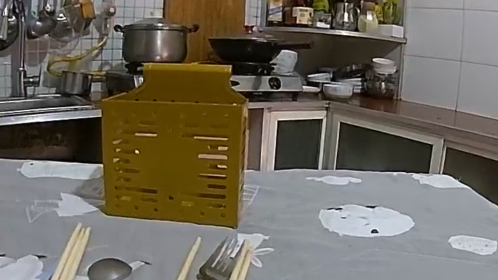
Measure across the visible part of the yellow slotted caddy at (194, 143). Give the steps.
True size ≈ 15.6 cm
Edge pixels: (101, 138), (245, 147)
Size in the image = √((245 − 101)² + (147 − 138)²) = 144 px
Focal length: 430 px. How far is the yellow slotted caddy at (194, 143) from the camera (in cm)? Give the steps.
Distance from the camera = focal length × true size / size in the image = 430 × 15.6 / 144 = 46.6 cm
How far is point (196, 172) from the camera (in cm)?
44.5
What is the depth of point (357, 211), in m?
0.503
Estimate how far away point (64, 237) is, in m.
0.395
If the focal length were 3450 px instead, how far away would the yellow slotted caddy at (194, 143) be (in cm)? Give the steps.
Distance from the camera = focal length × true size / size in the image = 3450 × 15.6 / 144 = 373.8 cm
